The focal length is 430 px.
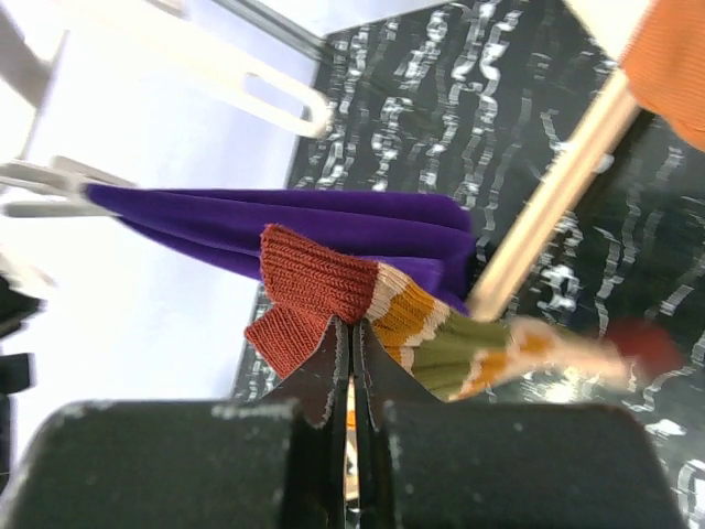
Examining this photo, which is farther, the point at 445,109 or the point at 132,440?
the point at 445,109

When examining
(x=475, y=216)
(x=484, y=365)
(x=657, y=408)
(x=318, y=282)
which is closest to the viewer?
(x=318, y=282)

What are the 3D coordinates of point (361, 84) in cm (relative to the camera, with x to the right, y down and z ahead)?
(0.8, -29.2, 68.0)

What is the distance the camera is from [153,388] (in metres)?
0.785

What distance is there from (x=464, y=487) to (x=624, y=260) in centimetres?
41.6

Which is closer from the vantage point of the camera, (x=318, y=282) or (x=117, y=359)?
(x=318, y=282)

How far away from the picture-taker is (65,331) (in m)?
0.669

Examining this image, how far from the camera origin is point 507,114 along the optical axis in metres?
0.483

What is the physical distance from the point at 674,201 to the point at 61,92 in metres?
0.739

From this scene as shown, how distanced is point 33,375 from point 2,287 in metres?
0.135

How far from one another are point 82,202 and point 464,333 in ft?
0.672

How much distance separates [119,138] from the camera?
0.648m

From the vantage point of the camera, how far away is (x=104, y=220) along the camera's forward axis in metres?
0.665

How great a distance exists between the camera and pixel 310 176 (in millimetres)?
745

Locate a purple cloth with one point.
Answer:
(332,211)

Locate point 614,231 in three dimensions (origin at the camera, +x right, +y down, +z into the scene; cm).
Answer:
(23.2, -3.4, 38.6)

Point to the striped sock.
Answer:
(321, 281)

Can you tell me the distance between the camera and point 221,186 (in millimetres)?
770

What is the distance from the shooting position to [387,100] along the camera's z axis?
0.631 m
